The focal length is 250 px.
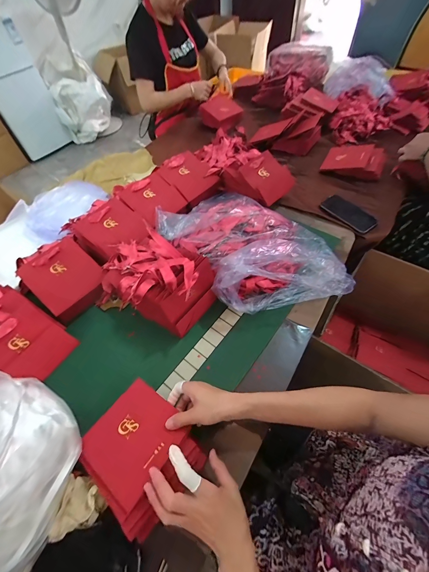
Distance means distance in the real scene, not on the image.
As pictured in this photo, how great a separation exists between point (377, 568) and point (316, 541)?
105 millimetres

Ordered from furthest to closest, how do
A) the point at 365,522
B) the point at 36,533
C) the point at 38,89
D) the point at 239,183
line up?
the point at 38,89 > the point at 239,183 > the point at 36,533 > the point at 365,522

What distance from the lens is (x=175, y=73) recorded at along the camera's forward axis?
43.39 inches

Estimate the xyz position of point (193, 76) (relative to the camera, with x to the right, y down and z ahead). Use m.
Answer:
(-0.094, -0.925, 1.123)

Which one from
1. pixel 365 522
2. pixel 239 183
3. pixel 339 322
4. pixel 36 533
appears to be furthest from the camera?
pixel 339 322

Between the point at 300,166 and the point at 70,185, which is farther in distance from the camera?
the point at 300,166

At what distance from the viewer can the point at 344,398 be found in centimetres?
40.2

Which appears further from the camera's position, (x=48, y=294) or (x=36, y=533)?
(x=48, y=294)

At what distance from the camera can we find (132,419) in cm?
43.8

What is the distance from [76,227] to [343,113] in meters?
1.034

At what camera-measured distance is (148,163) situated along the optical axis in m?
0.920

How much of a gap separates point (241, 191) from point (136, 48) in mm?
838

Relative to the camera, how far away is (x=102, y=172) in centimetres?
95.1

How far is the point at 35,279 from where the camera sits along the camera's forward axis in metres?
0.566

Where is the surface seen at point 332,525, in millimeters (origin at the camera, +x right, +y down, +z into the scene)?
(145, 295, 313)

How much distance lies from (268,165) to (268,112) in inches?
21.41

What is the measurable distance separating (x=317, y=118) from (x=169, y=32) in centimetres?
74.2

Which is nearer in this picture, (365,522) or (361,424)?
(365,522)

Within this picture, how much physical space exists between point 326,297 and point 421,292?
1.342 ft

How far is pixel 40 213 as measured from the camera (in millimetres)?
744

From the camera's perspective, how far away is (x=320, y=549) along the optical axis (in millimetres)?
295

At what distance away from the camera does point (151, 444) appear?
409 millimetres

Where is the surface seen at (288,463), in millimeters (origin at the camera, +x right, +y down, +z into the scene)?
(163, 392, 560)
